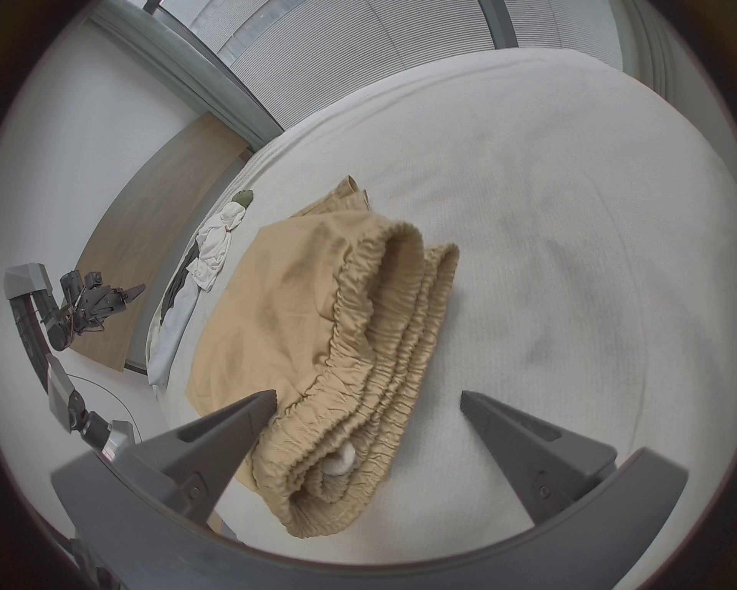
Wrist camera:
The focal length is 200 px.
Relative to the camera, the surface at [359, 136] sits at a depth of 30.0 cm.
The vector from the surface at [381, 114] to the surface at [359, 136] has a length of 9.0 cm.
From where the picture was taken, the surface at [381, 114] is about 31.3 cm away.
In this image, the depth of the surface at [524, 313] is roughly 8.8 cm.
The z-distance from the camera to the surface at [479, 338] is 9.6 cm.
The range from the camera to the surface at [520, 284] is 9.4 cm.
